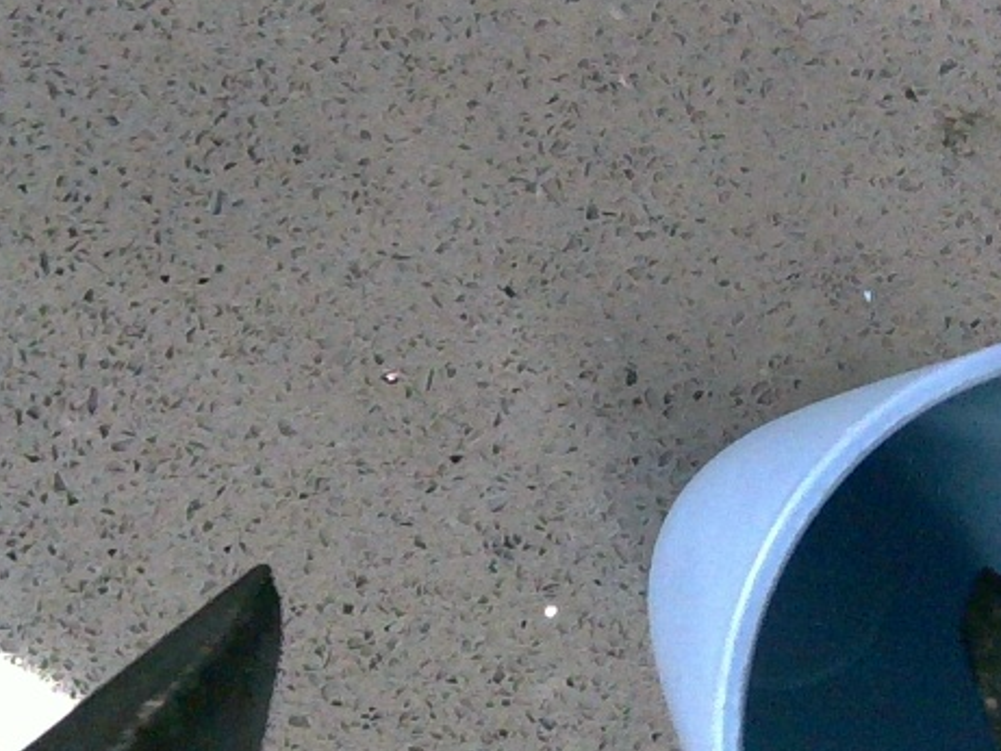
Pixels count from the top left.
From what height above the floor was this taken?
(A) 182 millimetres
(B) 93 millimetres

(A) 182 millimetres

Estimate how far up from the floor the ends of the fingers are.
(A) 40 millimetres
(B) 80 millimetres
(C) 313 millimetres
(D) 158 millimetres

(B) 80 millimetres

